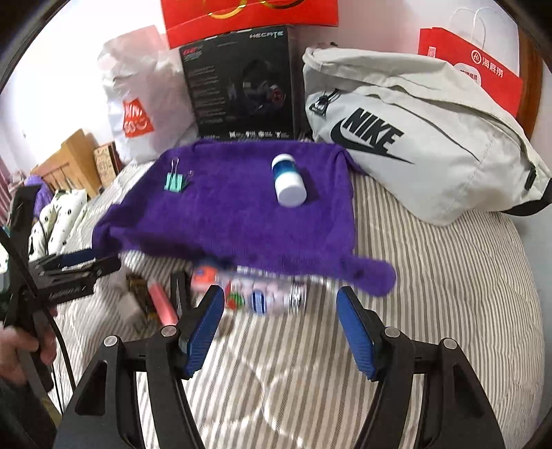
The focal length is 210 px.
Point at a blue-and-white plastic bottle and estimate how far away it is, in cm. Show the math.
Location: (288, 179)
Endpoints: (274, 184), (301, 176)
Size in pixels = sqrt((301 - 274)^2 + (184 - 176)^2) = 28 px
Actual size: about 3.4 cm
Depth = focal length * actual size / size in pixels = 210 * 3.4 / 28 = 25.5 cm
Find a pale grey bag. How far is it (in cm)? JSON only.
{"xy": [424, 145], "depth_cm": 18.3}
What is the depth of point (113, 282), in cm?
20.0
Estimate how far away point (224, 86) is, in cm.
31.0
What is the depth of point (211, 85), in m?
0.309
